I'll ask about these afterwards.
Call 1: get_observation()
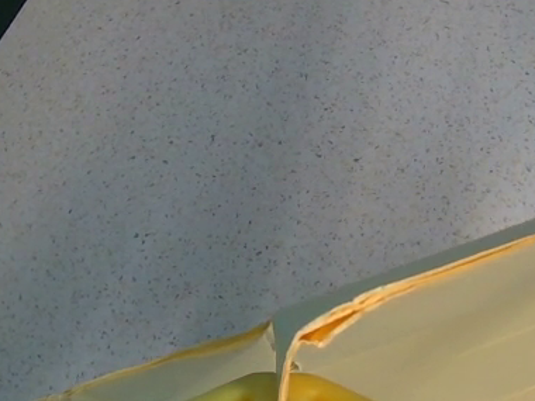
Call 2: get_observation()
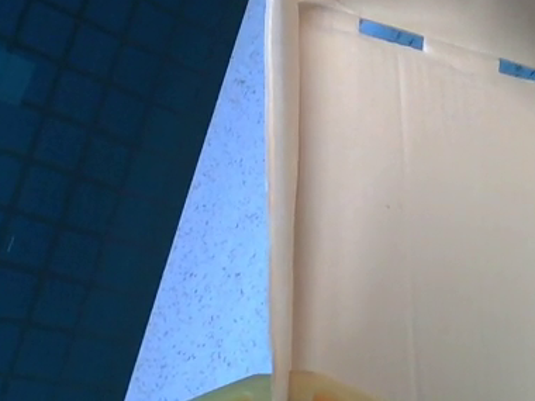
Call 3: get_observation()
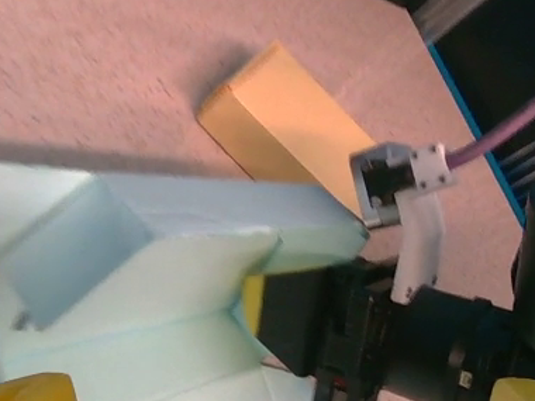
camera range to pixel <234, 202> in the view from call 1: 17.9 in
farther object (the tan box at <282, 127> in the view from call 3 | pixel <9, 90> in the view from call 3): The tan box at <282, 127> in the view from call 3
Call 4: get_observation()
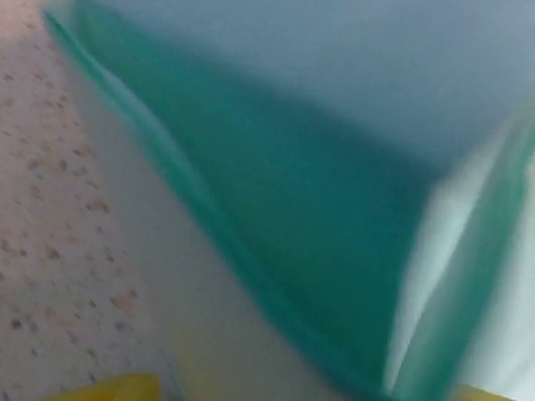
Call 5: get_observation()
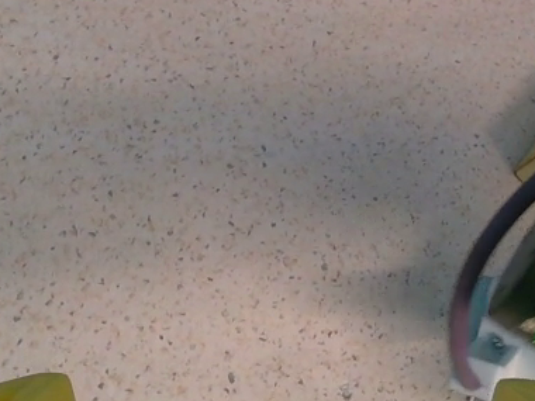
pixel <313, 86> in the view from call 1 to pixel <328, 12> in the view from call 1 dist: 3.6 in
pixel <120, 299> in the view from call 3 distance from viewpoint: 9.8 in
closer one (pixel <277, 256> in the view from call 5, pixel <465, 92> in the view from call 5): Pixel <277, 256> in the view from call 5
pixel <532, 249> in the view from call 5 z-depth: 6.6 in
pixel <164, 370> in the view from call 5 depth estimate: 10.9 in
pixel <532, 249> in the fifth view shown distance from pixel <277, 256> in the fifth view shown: 6.8 in
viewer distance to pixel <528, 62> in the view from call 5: 18.3 in
